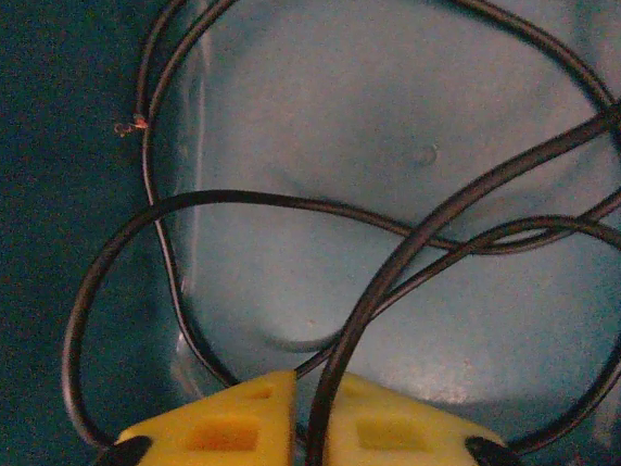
Question: Identify the one closer to the camera: the teal bin seen at 425,121 or the point at 203,353.
Answer: I'd say the teal bin seen at 425,121.

Question: Would you say the point at 307,316 lies more than 0.2 metres from where the camera is? Write 1 for yes and 0 for no.
Answer: 0

Question: Does the point at 166,368 or the point at 562,199 sit farther from the camera?
Answer: The farther one is the point at 166,368.

Question: How far is the teal bin seen at 425,121 from the point at 562,199?
Answer: Straight line: 0.040 metres.

Question: Estimate the distance that separates the point at 166,368 and the point at 447,300.
Answer: approx 0.090 metres

Question: Depth to the point at 447,300, please.
Answer: Somewhere near 0.120 metres.

